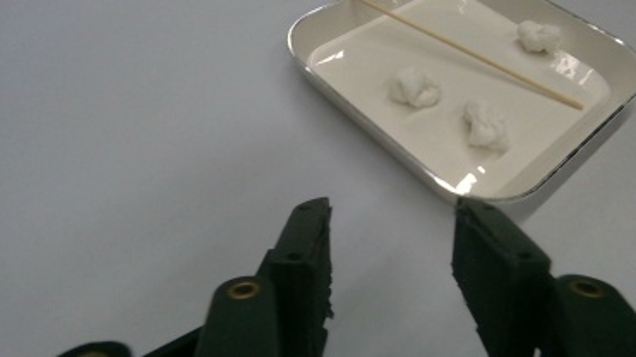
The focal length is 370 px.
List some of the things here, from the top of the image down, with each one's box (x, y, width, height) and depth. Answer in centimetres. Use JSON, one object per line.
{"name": "white cotton ball", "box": [518, 21, 44, 32], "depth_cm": 21.2}
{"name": "white cotton ball", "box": [389, 67, 52, 41], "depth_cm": 19.0}
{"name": "white cotton ball", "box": [463, 101, 48, 50], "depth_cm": 18.7}

